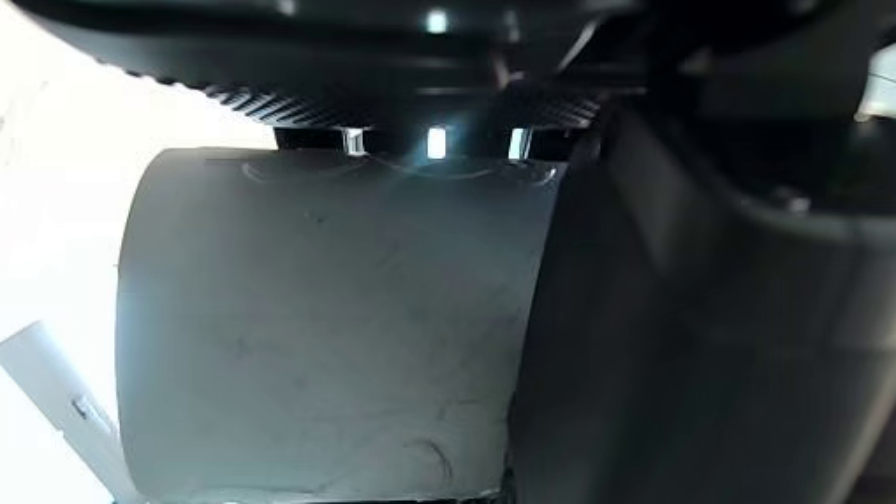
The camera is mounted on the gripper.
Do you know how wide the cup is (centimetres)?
6
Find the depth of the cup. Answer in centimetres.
7
